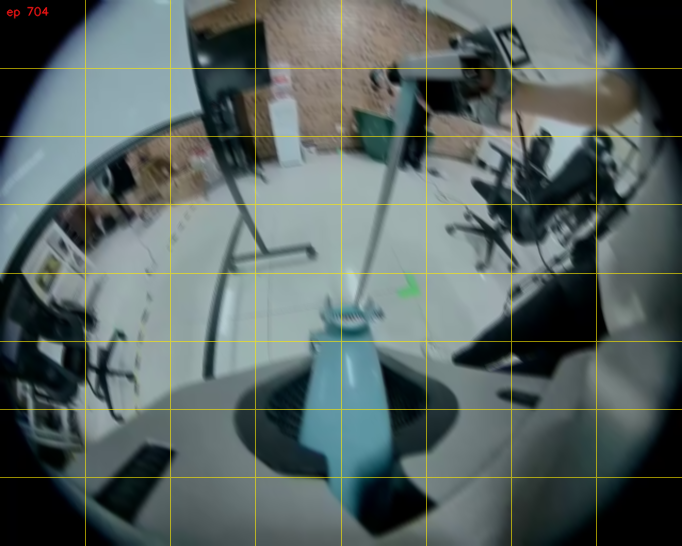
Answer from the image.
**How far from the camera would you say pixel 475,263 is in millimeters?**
970 millimetres

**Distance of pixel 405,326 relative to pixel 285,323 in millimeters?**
594 millimetres

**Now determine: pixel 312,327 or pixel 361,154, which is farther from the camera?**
Pixel 361,154

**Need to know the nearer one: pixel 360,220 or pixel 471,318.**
Pixel 471,318

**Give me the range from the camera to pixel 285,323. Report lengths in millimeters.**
742 millimetres

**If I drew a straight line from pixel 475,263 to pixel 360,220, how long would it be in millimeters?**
922 millimetres

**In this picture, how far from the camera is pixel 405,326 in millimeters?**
738 millimetres

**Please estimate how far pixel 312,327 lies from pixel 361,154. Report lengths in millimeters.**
2468 millimetres

